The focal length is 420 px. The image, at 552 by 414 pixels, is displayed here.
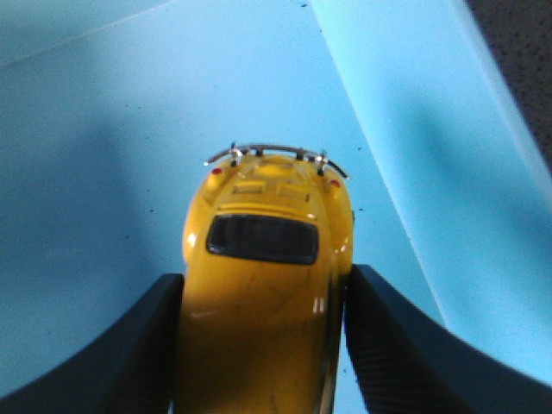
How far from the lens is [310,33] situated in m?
0.213

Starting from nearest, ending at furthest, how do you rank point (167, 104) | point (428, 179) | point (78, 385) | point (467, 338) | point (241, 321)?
point (78, 385) → point (241, 321) → point (428, 179) → point (467, 338) → point (167, 104)

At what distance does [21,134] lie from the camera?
0.210 m

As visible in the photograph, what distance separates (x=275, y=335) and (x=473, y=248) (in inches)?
3.54

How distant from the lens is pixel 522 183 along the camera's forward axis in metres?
0.111

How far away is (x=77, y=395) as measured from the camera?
0.065m

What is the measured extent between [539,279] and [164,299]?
0.331 feet

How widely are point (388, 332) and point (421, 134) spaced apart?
0.280ft

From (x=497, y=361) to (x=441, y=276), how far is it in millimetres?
122

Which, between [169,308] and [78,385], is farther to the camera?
[169,308]

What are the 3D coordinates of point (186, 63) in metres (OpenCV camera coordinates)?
(-0.045, -0.062, 0.212)

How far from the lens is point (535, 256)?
0.117 metres

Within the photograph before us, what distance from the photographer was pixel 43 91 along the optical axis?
0.695ft

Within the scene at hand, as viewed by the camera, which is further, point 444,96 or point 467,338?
point 467,338

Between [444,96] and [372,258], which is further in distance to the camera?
[372,258]

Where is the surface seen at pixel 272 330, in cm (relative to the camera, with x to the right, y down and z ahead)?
(-0.1, 3.1, 9.4)

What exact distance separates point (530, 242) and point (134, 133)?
0.565 ft

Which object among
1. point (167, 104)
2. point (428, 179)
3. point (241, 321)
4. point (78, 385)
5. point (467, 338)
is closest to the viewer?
point (78, 385)

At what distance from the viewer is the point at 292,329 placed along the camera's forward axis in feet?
0.309

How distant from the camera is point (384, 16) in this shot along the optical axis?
5.72 inches

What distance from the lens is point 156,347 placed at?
0.090 m

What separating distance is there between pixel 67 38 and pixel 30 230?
0.096 meters

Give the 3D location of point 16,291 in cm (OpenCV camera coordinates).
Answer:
(-12.3, 4.9, 20.1)
